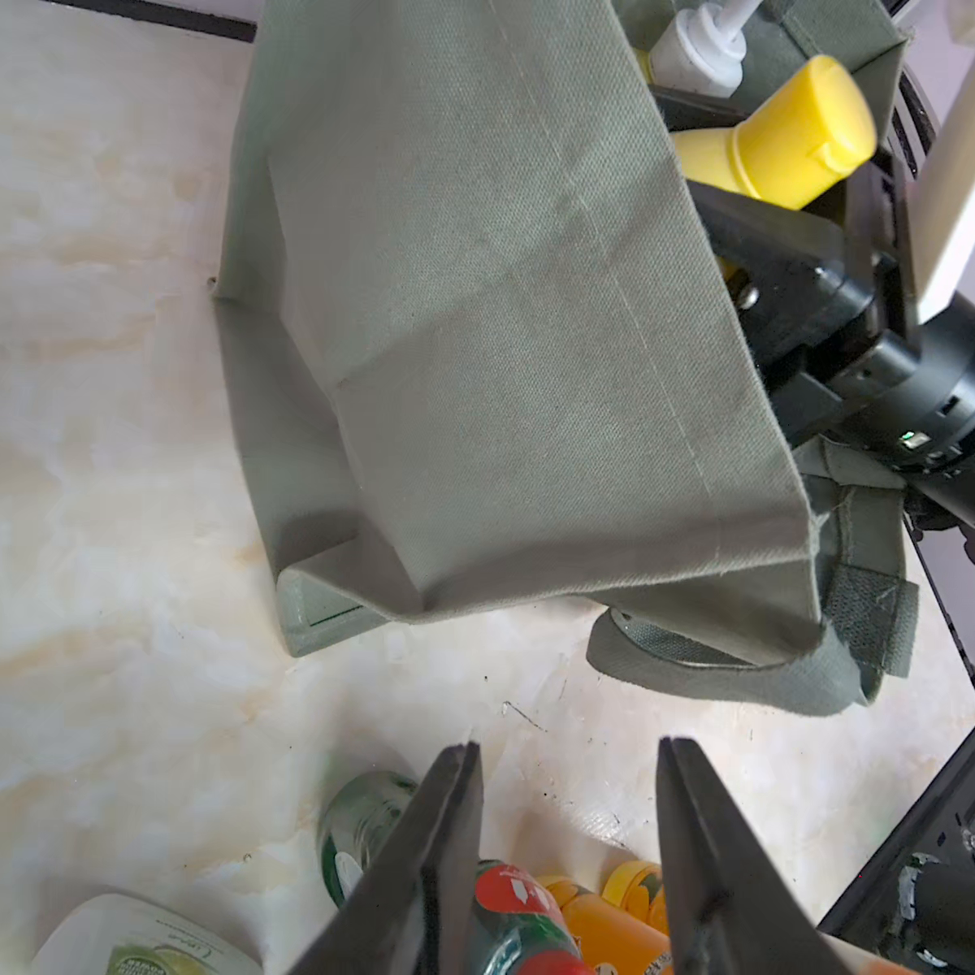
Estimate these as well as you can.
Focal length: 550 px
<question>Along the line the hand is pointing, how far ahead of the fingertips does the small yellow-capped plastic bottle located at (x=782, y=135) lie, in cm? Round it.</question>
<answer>10 cm</answer>
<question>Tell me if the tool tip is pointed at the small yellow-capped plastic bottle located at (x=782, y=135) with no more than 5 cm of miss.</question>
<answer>No</answer>
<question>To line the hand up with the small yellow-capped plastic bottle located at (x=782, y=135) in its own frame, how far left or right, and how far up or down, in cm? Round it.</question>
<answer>6 cm to the right / 10 cm up</answer>
